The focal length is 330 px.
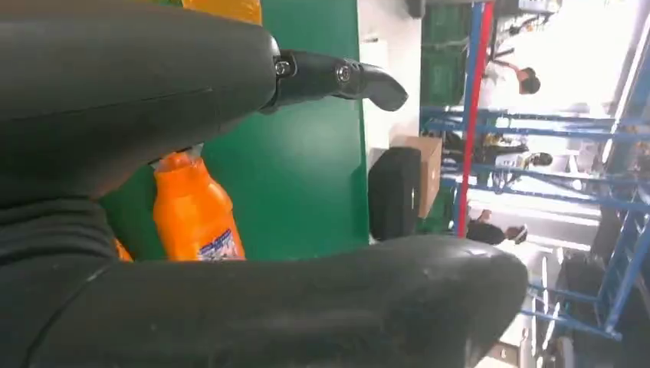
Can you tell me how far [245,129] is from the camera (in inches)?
19.22

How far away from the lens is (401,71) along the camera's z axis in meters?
1.137
